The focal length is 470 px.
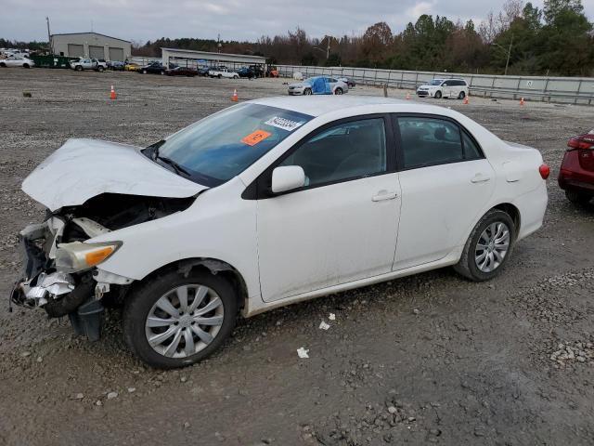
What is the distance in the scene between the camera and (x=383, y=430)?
8.71 ft

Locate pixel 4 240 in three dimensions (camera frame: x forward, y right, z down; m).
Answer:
(4.99, -3.09, 0.18)

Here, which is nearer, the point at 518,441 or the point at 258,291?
the point at 518,441

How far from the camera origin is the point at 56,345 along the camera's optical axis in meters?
3.27

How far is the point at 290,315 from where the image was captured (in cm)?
379

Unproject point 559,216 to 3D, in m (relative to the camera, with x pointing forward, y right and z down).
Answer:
(6.67, 3.70, -0.09)

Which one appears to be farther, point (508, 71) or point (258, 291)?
point (508, 71)

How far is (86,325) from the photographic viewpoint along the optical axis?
9.33 ft

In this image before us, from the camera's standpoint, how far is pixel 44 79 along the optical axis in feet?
115

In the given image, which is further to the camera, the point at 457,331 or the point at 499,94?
the point at 499,94

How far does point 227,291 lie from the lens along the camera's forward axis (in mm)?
3088

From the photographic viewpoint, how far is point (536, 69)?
226 ft

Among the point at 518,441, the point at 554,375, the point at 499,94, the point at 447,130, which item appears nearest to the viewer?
the point at 518,441

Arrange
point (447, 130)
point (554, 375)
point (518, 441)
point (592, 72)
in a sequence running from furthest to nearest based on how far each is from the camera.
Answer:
1. point (592, 72)
2. point (447, 130)
3. point (554, 375)
4. point (518, 441)

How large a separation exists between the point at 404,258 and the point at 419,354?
0.80 meters

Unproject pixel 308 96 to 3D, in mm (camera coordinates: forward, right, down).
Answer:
(4383, 108, -1174)

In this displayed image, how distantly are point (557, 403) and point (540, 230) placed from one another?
3675 mm

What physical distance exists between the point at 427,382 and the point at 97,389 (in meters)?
2.07

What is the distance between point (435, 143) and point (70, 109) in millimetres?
15944

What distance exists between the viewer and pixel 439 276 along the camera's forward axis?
4.61 m

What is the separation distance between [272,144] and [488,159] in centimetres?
213

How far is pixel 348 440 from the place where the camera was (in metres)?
2.58

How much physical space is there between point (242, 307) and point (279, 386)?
604mm
